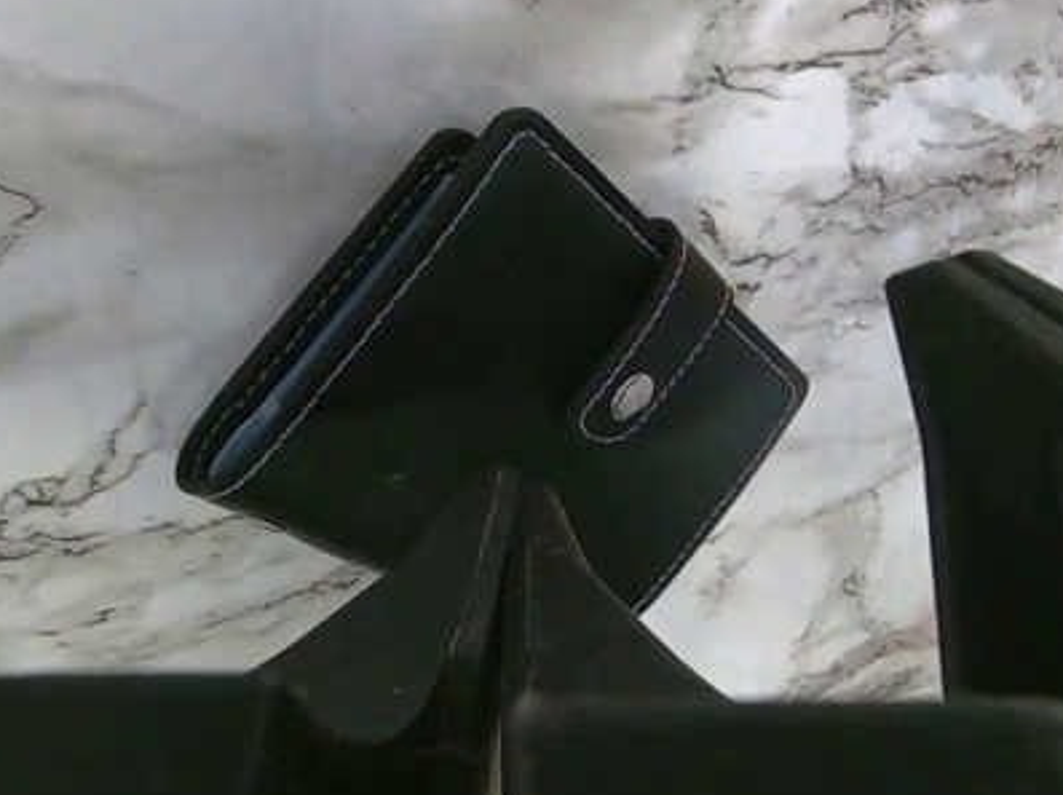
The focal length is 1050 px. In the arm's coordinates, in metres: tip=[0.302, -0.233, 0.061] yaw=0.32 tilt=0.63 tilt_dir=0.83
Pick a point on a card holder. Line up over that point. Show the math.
Card holder: at (504, 317)
Spot straight below the gripper: (423, 418)
Error right in the picture ~ 0.015 m
Error up in the picture ~ 0.014 m
Picture right, in the arm's axes = (cos(yaw), sin(yaw)) = (cos(0.32), sin(0.32)) = (0.949, 0.315)
Picture up, in the arm's axes = (-sin(yaw), cos(yaw)) = (-0.315, 0.949)
Move = error right * picture right + error up * picture up = 0.015 * (0.949, 0.315) + 0.014 * (-0.315, 0.949) = (0.010, 0.018) m
Target = tip + move = (0.302, -0.233) + (0.010, 0.018) = (0.312, -0.215) m
Distance to move = sqrt(0.010**2 + 0.018**2) = 0.021 m
Lined up already (within 0.02 m)? 0.021 >= 0.02, so no
